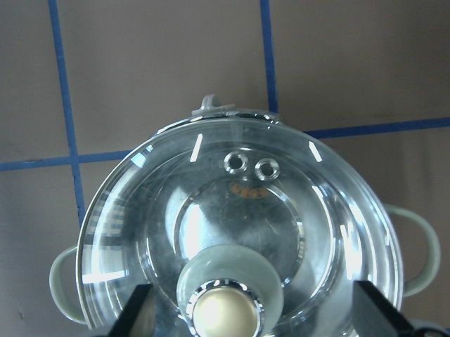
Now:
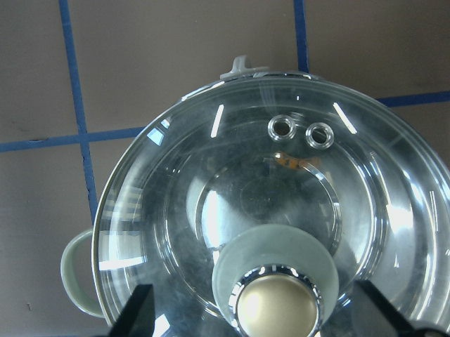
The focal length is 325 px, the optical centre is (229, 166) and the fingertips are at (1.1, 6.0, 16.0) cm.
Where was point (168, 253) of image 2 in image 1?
[148, 266]
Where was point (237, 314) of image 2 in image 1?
[193, 320]
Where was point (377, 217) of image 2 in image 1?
[336, 237]
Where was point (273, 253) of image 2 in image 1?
[226, 269]
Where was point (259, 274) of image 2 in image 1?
[213, 285]
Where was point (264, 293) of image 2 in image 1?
[216, 302]
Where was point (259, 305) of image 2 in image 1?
[212, 312]
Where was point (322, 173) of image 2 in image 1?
[286, 194]
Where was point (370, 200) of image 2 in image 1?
[329, 220]
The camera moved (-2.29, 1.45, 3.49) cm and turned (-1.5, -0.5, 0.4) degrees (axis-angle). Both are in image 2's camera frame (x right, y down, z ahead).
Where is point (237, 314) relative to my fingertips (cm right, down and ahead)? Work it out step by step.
Match in image 1: (193, 320)
Lens distortion: small
With the camera's turn undone = (193, 320) rotated by (1.5, 0.5, -0.4) degrees = (197, 310)
Shift in x = 197 - 237 = -40 px
Pixels from centre = 197 - 229 = -32 px
Depth = (focal length * move right - pixels from centre * move ahead) / shift = (325 * (-2.29) - (-32) * 3.49) / (-40) = (-744.25 - (-111.68)) / (-40) = -632.57 / (-40) = 15.8 cm
Right of the camera = (x - centre x) * depth / focal length = (237 - 229) * 15.8 / 325 = 0.4 cm
Down from the camera = (y - centre y) * depth / focal length = (314 - 166) * 15.8 / 325 = 7.2 cm
Offset = (right, down, depth) - fingertips = (0.4, 7.2, 15.8) - (1.1, 6.0, 16.0) = (-0.7, 1.2, -0.2) cm
Between the fingers? maybe
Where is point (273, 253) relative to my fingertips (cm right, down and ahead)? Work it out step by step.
Match in image 1: (226, 269)
Lens distortion: small
With the camera's turn undone = (226, 269) rotated by (1.5, 0.5, -0.4) degrees = (230, 260)
Shift in x = 230 - 273 = -43 px
Pixels from centre = 230 - 229 = 1 px
Depth = (focal length * move right - pixels from centre * move ahead) / shift = (325 * (-2.29) - 1 * 3.49) / (-43) = (-744.25 - 3.49) / (-43) = -747.74 / (-43) = 17.4 cm
Right of the camera = (x - centre x) * depth / focal length = (273 - 229) * 17.4 / 325 = 2.4 cm
Down from the camera = (y - centre y) * depth / focal length = (253 - 166) * 17.4 / 325 = 4.7 cm
Offset = (right, down, depth) - fingertips = (2.4, 4.7, 17.4) - (1.1, 6.0, 16.0) = (1.3, -1.3, 1.4) cm
Between the fingers? no
